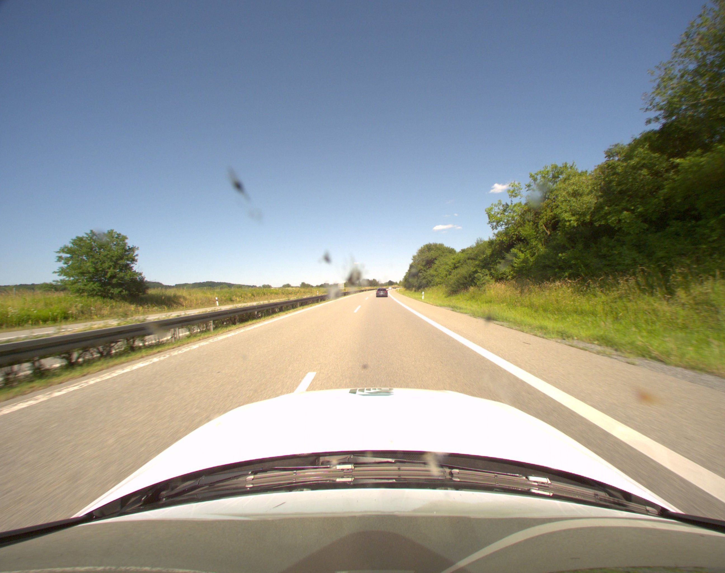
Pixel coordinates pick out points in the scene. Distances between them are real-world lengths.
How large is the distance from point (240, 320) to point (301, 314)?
3516 mm

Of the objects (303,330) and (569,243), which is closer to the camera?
(303,330)

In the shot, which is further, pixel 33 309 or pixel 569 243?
pixel 33 309

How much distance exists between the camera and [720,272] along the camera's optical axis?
8.43 m

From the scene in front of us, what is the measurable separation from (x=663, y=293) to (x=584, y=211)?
15.6 feet

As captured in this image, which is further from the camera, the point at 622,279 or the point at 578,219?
the point at 578,219

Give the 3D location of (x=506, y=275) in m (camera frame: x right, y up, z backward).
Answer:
(10.93, 0.72, -21.41)

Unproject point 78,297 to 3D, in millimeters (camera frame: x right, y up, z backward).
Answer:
(-24542, -1083, -22992)

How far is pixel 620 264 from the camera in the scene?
460 inches

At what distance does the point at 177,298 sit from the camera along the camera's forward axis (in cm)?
3288

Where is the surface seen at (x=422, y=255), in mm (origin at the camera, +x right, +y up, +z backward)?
(12927, 6977, -64102)

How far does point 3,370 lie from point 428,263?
56.0 meters

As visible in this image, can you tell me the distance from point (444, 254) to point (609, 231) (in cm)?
3821

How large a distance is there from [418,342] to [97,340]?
23.7ft

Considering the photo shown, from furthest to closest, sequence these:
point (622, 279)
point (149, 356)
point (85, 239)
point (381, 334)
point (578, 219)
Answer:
point (85, 239) → point (578, 219) → point (622, 279) → point (381, 334) → point (149, 356)

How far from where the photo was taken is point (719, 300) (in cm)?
755

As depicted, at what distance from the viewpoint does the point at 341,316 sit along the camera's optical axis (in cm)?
1433

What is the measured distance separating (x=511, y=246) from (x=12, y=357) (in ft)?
91.0

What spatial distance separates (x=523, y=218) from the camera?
816 inches

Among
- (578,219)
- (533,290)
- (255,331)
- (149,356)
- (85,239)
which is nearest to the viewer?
(149,356)

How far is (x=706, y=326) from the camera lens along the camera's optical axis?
7300 mm

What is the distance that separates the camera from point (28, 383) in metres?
4.49

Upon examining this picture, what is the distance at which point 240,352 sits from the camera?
647cm
